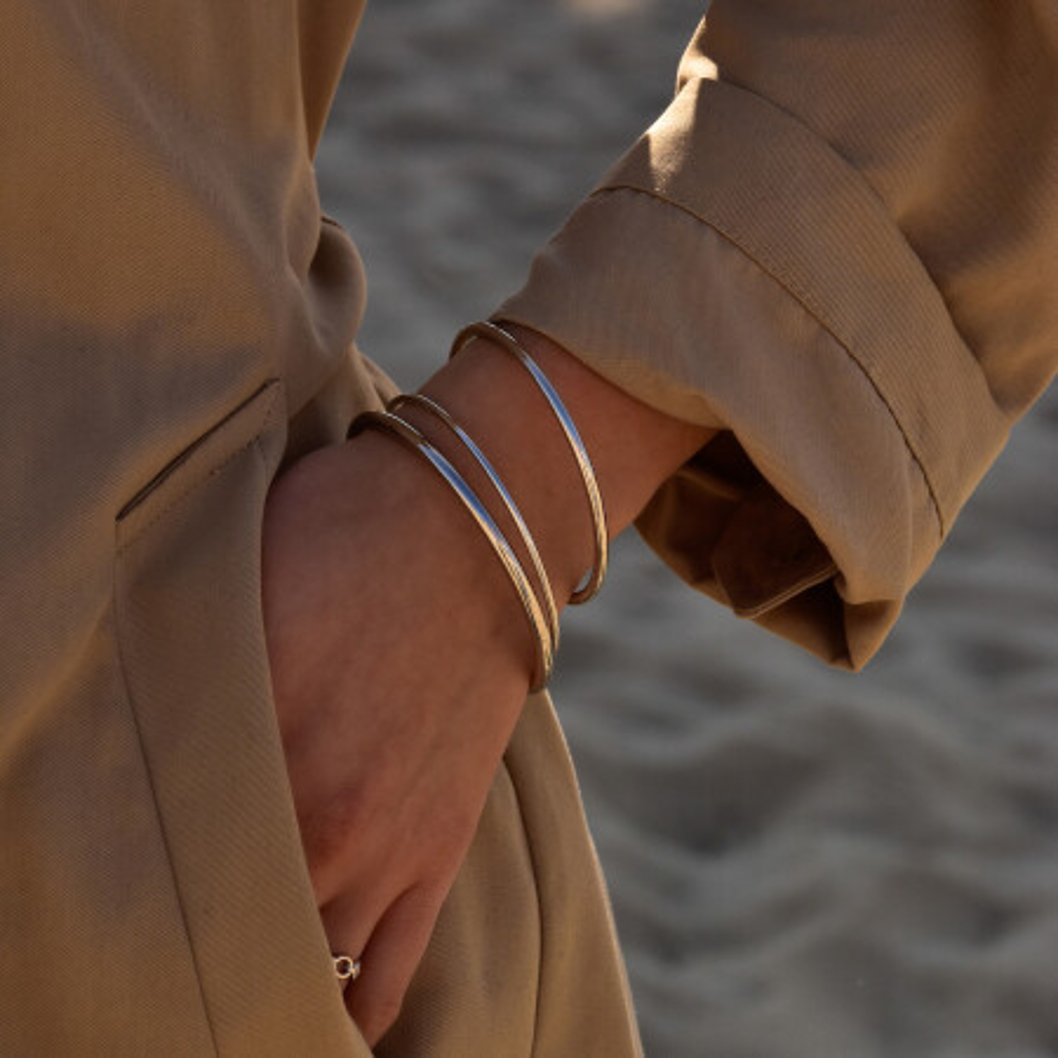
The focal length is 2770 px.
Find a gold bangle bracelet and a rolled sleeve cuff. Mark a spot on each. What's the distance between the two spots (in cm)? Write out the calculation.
Gold bangle bracelet: pixel (478, 518), depth ≈ 56.3 cm
Rolled sleeve cuff: pixel (772, 367), depth ≈ 58.5 cm
Difference across the image ≈ 6.9 cm
Depth difference = 58.5 - 56.3 = 2.2 cm
Straight-line distance = √(difference across the image² + depth difference²) = √(6.9² + 2.2²) = 7.2 cm
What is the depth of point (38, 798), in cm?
50.4
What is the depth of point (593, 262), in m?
0.589
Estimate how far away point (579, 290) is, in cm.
58.6
